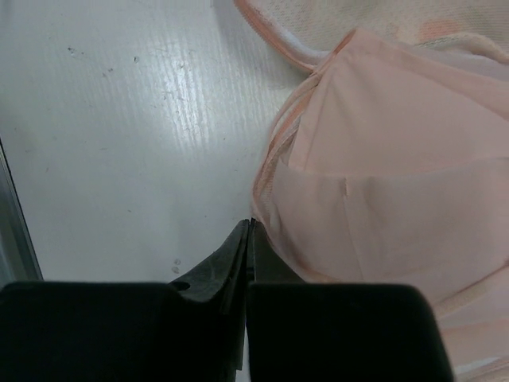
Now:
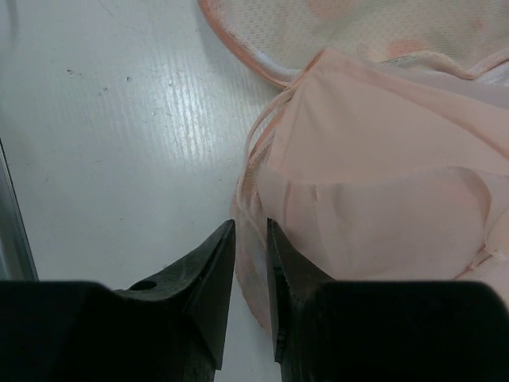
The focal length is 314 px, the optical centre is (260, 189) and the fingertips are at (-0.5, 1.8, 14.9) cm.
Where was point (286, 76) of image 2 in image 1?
[313, 59]
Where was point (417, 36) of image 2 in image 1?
[453, 16]
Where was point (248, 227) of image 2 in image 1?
[269, 222]
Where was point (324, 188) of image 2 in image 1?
[355, 181]
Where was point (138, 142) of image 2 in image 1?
[147, 129]
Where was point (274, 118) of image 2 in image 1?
[299, 104]
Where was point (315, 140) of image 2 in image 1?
[345, 130]
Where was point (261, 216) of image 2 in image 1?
[279, 212]
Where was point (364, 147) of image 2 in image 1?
[400, 139]
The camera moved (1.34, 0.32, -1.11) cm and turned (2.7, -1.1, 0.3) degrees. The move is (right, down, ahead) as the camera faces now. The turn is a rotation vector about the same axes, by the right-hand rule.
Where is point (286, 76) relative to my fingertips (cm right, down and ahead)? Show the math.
Same point in image 1: (313, 59)
Lens distortion: small
Without the rotation = (313, 59) rotated by (-2.7, 1.1, -0.3) degrees = (318, 75)
Disparity in x = 318 - 286 = 32 px
Pixels from centre = 318 - 260 = 58 px
Depth = (focal length * move right - pixels from centre * move ahead) / disparity = (314 * 1.34 - 58 * (-1.11)) / 32 = (420.76 - (-64.38)) / 32 = 485.14 / 32 = 15.2 cm
Right of the camera = (x - centre x) * depth / focal length = (286 - 260) * 15.2 / 314 = 1.3 cm
Down from the camera = (y - centre y) * depth / focal length = (76 - 189) * 15.2 / 314 = -5.5 cm
Offset = (right, down, depth) - fingertips = (1.3, -5.5, 15.2) - (-0.5, 1.8, 14.9) = (1.8, -7.3, 0.3) cm
Between the fingers? no
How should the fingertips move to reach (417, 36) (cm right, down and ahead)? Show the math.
Same point in image 1: (453, 16)
Lens distortion: small
Without the rotation = (453, 16) rotated by (-2.7, 1.1, -0.3) degrees = (456, 32)
Disparity in x = 456 - 417 = 39 px
Pixels from centre = 456 - 260 = 196 px
Depth = (focal length * move right - pixels from centre * move ahead) / disparity = (314 * 1.34 - 196 * (-1.11)) / 39 = (420.76 - (-217.56)) / 39 = 638.32 / 39 = 16.4 cm
Right of the camera = (x - centre x) * depth / focal length = (417 - 260) * 16.4 / 314 = 8.2 cm
Down from the camera = (y - centre y) * depth / focal length = (36 - 189) * 16.4 / 314 = -8.0 cm
Offset = (right, down, depth) - fingertips = (8.2, -8.0, 16.4) - (-0.5, 1.8, 14.9) = (8.7, -9.8, 1.5) cm
Between the fingers? no
